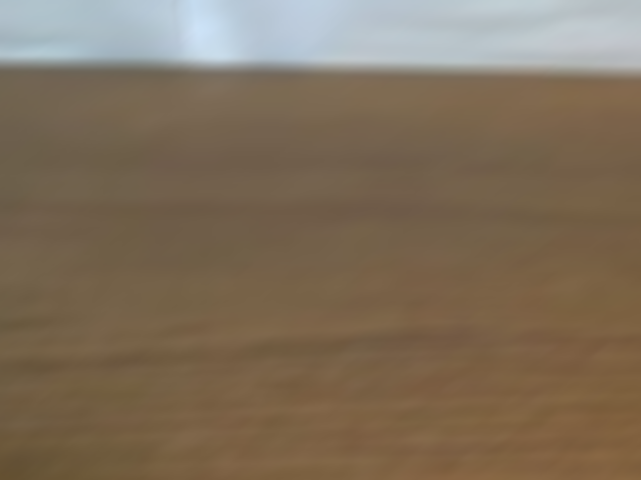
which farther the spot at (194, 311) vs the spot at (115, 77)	The spot at (115, 77)
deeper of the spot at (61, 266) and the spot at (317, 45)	The spot at (317, 45)
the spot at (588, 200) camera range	480 mm
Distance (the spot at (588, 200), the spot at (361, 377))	159 mm
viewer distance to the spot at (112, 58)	675 mm
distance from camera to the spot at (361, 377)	391 mm
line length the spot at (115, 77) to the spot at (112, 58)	27 mm
